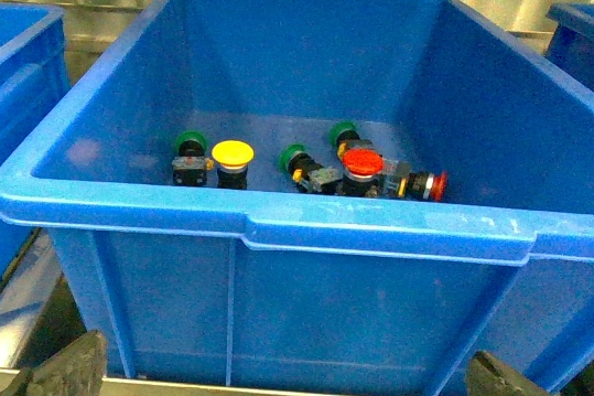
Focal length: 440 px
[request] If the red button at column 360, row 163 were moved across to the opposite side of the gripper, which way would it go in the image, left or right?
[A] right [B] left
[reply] [B]
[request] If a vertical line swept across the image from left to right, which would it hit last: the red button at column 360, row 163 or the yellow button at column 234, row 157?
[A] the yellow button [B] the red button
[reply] [B]
